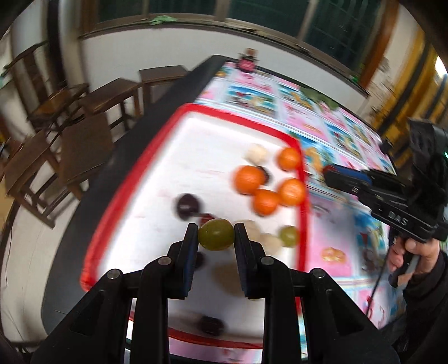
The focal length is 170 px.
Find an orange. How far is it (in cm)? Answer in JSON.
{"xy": [248, 178], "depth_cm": 19.1}
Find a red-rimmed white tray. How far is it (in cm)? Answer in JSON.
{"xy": [195, 154], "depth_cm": 23.8}
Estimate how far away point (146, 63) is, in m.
1.114
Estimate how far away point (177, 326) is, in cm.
11.9
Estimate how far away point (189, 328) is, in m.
0.119
